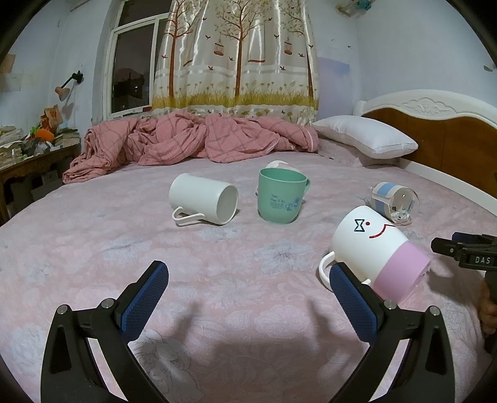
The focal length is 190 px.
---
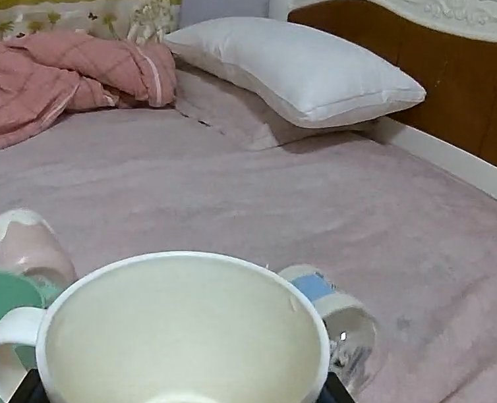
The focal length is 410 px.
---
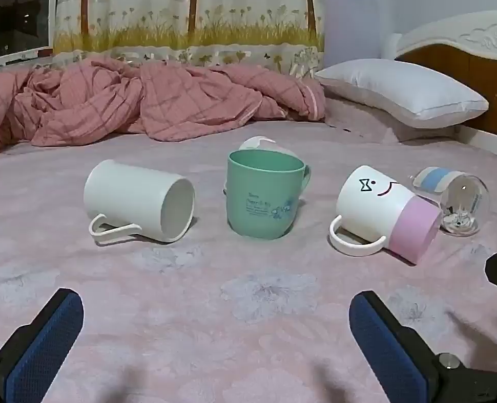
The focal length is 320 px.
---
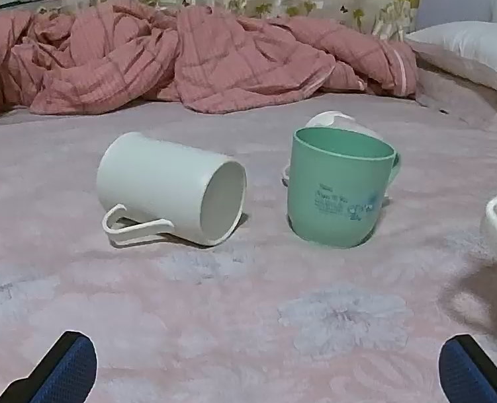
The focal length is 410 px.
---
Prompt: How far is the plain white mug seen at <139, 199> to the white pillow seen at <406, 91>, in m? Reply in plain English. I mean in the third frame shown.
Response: The segment joining the plain white mug seen at <139, 199> and the white pillow seen at <406, 91> has a length of 0.860m.

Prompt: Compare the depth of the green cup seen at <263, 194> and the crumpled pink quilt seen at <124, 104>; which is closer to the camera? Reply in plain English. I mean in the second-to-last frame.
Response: When the green cup seen at <263, 194> and the crumpled pink quilt seen at <124, 104> are compared by distance to the camera, the closer is the green cup.

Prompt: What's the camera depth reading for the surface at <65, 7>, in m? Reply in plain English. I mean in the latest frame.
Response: The estimated depth of the surface at <65, 7> from the camera is 1.131m.

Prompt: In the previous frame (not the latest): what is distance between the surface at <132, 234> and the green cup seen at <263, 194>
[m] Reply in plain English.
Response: The surface at <132, 234> and the green cup seen at <263, 194> sit about 0.148m from each other.

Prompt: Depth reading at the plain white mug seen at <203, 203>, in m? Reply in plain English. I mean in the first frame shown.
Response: The distance between the lens and the plain white mug seen at <203, 203> is 0.315m.

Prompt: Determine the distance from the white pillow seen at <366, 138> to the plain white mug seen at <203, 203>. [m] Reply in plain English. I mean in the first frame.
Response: A string stretched from the white pillow seen at <366, 138> to the plain white mug seen at <203, 203> would measure 0.854m.

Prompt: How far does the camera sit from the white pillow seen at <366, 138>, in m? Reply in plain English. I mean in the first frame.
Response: In camera coordinates, the white pillow seen at <366, 138> has a depth of 0.753m.

